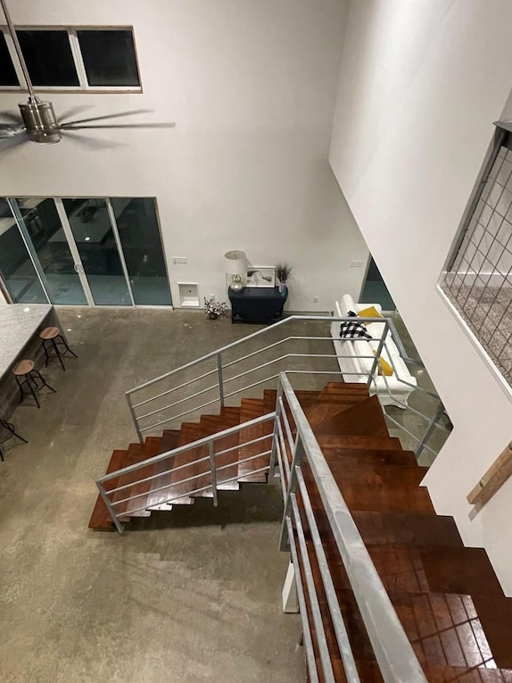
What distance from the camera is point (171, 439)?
4.03 meters

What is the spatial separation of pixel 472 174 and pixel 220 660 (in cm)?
371

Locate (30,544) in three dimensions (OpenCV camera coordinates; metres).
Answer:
(-2.20, 1.97, 3.48)

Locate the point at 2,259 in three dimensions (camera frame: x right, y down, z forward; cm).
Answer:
(-428, -137, 615)

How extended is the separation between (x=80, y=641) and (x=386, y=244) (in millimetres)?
4016

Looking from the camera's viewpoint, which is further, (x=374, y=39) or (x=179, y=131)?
(x=179, y=131)

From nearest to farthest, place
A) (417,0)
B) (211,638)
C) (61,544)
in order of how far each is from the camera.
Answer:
(417,0) < (211,638) < (61,544)

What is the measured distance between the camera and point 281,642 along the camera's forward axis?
2923 mm

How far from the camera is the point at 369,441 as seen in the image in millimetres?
2670

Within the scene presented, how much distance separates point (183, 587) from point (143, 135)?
5.23 metres

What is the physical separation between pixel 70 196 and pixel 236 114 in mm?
2673

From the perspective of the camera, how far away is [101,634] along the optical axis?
294cm

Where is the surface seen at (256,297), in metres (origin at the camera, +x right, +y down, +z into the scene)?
(0.00, -0.68, 5.84)

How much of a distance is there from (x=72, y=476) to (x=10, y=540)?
782mm

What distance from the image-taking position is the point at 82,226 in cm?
586

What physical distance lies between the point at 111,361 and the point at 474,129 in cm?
508

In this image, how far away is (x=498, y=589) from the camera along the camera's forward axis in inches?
63.3

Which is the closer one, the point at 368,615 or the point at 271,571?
the point at 368,615

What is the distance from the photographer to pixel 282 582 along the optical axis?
3.27 metres

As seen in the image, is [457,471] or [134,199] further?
[134,199]

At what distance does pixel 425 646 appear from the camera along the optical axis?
138 centimetres

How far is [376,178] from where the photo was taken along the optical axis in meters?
3.15

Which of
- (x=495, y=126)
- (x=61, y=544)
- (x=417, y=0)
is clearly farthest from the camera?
(x=61, y=544)
